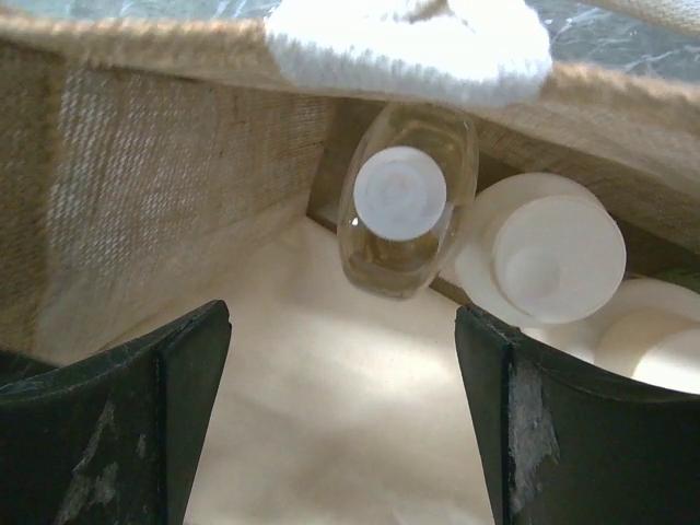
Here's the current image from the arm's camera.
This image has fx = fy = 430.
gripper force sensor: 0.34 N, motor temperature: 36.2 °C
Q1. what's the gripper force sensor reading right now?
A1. 0.34 N

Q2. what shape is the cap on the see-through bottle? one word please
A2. round

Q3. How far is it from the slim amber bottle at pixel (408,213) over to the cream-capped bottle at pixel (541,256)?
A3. 55 millimetres

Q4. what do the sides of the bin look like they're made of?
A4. woven, burlap-like fabric

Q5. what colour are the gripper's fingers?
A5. the gripper's fingers are black.

